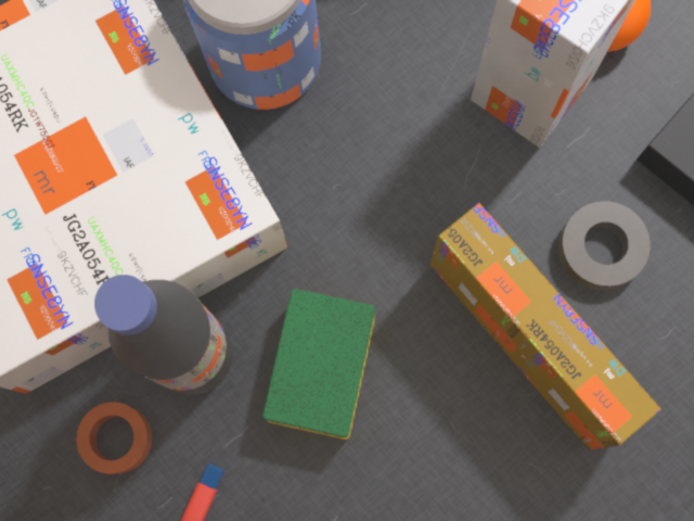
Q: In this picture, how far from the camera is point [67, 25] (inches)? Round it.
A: about 30 inches
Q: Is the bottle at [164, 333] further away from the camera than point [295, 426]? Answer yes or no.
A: no
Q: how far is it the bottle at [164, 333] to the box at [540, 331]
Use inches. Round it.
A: about 10 inches
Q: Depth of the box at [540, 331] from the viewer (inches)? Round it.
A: about 27 inches
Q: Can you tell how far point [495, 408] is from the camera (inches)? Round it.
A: about 31 inches
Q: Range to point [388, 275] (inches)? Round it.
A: about 32 inches
